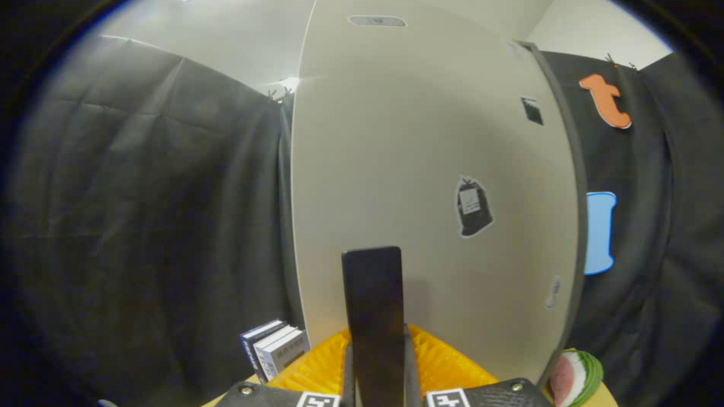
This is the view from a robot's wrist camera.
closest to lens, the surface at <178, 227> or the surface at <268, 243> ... The surface at <178, 227>
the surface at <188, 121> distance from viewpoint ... 59.8 cm
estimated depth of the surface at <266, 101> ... 92.8 cm
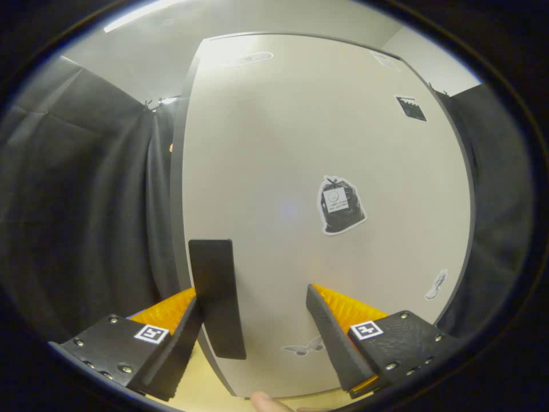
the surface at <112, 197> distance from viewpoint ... 45.0 cm
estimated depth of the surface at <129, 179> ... 52.3 cm
